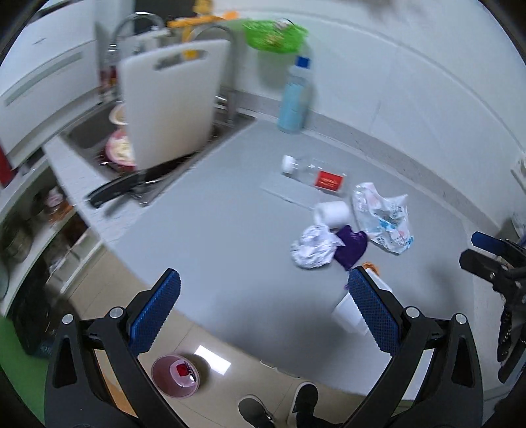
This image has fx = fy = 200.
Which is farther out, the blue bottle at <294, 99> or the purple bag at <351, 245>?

the blue bottle

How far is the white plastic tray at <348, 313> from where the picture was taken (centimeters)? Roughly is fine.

23 centimeters

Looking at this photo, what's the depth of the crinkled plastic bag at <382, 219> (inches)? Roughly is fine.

12 inches

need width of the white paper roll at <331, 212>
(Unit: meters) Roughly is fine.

0.04 meters

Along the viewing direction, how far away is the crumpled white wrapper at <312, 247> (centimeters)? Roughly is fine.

25 centimeters

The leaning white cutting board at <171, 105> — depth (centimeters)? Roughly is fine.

30 centimeters

